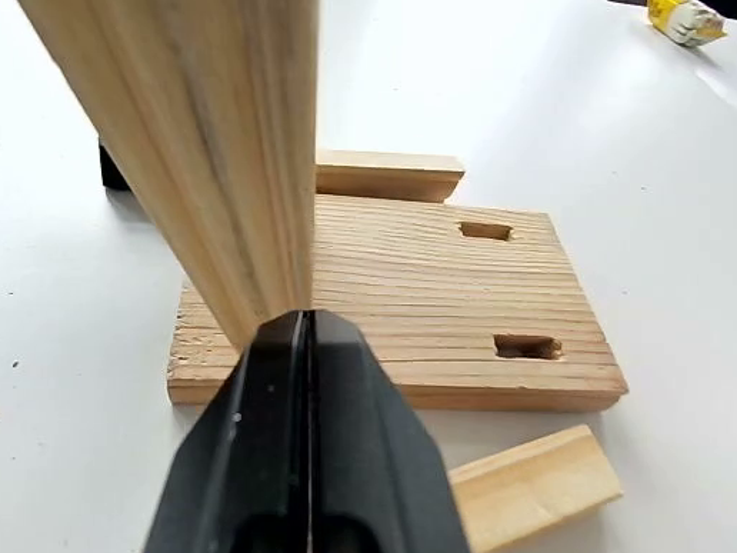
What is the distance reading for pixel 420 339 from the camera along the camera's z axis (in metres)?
0.225

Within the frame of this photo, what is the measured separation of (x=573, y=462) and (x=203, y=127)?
212mm

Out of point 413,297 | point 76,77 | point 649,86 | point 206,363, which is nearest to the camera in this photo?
point 76,77

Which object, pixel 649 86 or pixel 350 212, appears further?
pixel 649 86

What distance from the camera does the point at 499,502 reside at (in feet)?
0.617

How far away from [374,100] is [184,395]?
0.306m

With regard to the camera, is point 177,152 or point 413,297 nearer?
point 177,152

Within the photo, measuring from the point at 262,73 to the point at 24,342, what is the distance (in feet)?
0.702

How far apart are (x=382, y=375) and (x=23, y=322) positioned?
0.733 ft

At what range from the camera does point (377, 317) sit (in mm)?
227

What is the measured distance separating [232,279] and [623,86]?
55.5cm

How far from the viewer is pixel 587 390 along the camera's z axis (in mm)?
229

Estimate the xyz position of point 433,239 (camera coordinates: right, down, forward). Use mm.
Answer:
(39, -22, 270)

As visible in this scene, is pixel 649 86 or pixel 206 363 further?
pixel 649 86

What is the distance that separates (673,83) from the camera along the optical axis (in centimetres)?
54.4

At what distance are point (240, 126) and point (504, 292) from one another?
210mm

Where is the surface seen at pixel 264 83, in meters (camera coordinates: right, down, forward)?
(-0.017, -0.031, 0.070)

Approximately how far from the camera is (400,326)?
22.6 centimetres

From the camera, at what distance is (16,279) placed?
220mm

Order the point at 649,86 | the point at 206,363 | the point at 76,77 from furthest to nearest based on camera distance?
the point at 649,86 → the point at 206,363 → the point at 76,77

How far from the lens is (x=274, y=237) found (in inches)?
3.70

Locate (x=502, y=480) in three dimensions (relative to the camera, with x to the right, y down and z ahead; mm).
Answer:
(59, 90, 194)

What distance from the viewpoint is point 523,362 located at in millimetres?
230
